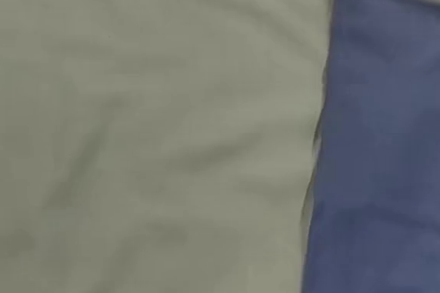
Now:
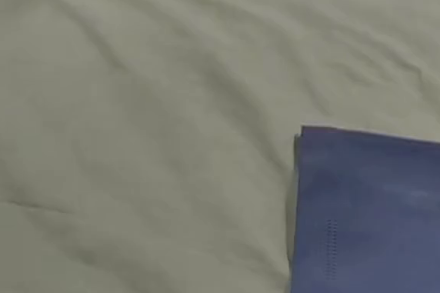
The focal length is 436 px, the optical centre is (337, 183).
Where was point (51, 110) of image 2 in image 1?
out of view
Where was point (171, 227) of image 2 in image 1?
[269, 2]
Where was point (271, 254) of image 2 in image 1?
[324, 16]
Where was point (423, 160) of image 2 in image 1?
[404, 1]
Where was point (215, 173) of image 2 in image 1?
out of view
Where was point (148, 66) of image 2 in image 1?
out of view
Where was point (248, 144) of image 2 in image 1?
out of view
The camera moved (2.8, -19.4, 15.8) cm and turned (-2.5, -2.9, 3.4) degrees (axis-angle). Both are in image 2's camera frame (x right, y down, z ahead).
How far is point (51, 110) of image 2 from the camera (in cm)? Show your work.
Same point in image 1: out of view, so can't triangulate
Depth ~ 24.1 cm
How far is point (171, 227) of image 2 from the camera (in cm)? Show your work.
Same point in image 1: (269, 2)
Lens distortion: too large to triangulate
Depth ~ 20.1 cm
